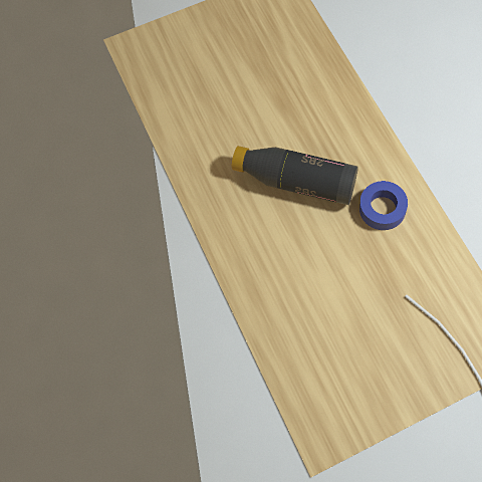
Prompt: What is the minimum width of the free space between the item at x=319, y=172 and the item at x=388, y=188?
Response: 0.5in.

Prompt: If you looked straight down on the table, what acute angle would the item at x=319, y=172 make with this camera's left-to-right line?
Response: 17 degrees.

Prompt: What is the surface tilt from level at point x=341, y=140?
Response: 0 degrees.

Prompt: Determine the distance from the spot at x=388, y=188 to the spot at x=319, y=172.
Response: 3.4in.

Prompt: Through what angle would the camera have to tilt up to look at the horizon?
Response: 66 degrees.

